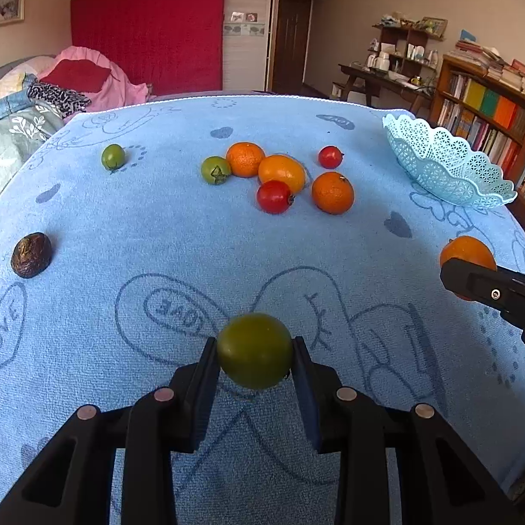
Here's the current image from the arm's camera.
Sorting the image centre and the dark brown wrinkled fruit at (30, 258) by x ascending, which comes first, the centre or the object?
Answer: the object
Which side of the dark brown wrinkled fruit at (30, 258), right or left in the camera view, faces away from the green tomato at (254, 345)?
Answer: left
Relative to the dark brown wrinkled fruit at (30, 258), does the oval orange at (284, 169) belong to the foreground or the background of the shot?
Answer: the background
If this picture were rotated 90 degrees counterclockwise, which of the green tomato at (254, 345) or the dark brown wrinkled fruit at (30, 258) would be further left?
Answer: the dark brown wrinkled fruit
If objects in the photo were listed from top to bottom, which of the green tomato at (254, 345) or the oval orange at (284, 169) would come later?
Answer: the green tomato
